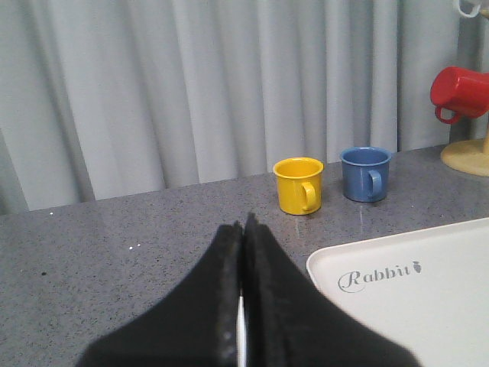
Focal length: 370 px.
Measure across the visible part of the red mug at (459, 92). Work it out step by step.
Physical span ≈ 9.1 cm
Opposite edges: (459, 67), (459, 118)
Apparent span = 118 - 67 = 51 px
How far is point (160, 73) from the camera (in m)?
0.673
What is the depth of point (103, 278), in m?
0.494
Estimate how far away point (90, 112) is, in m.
0.662
